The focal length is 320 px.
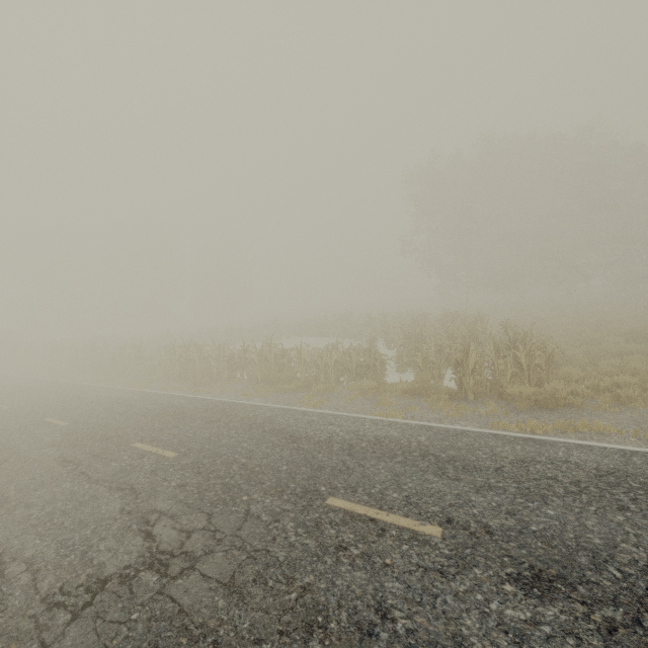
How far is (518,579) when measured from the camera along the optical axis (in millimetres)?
3510

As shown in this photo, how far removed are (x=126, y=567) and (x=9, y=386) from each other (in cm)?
2131

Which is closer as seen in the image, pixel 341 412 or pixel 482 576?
pixel 482 576

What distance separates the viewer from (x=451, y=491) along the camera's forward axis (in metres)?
5.11

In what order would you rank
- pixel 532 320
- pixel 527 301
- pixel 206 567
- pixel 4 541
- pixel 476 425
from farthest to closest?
pixel 527 301 → pixel 532 320 → pixel 476 425 → pixel 4 541 → pixel 206 567

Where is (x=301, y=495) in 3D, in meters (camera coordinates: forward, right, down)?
(5.41, -0.38, 2.86)

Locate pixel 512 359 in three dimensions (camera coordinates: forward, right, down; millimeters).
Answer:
(10172, 5928, 1128)

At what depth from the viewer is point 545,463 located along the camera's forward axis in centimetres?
566

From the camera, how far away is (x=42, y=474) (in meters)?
7.28

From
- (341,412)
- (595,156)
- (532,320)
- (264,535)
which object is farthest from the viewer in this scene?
(595,156)

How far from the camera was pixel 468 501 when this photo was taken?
4.83 meters

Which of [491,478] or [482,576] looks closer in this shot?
[482,576]

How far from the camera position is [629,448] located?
19.6 ft

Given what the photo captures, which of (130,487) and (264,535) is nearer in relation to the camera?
(264,535)

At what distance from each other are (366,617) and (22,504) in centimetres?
682

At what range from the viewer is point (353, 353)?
13.8 meters

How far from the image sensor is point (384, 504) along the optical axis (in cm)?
496

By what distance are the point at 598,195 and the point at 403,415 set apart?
31.3 metres

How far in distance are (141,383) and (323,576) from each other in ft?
53.1

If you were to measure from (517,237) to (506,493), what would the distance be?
113 feet
